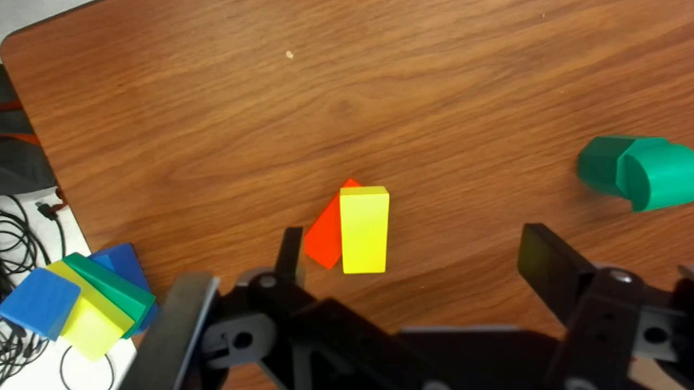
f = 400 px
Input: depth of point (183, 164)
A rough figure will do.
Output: 288 millimetres.
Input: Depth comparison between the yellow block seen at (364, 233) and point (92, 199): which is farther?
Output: Point (92, 199).
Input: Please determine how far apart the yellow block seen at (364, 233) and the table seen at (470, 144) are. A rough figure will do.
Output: 101 millimetres.
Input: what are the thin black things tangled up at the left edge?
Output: black cables
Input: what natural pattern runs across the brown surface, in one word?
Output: woodgrain
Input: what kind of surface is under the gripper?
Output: a brown wooden table
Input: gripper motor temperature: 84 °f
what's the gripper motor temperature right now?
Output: 84 °f
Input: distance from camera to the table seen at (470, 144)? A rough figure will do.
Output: 281 millimetres.
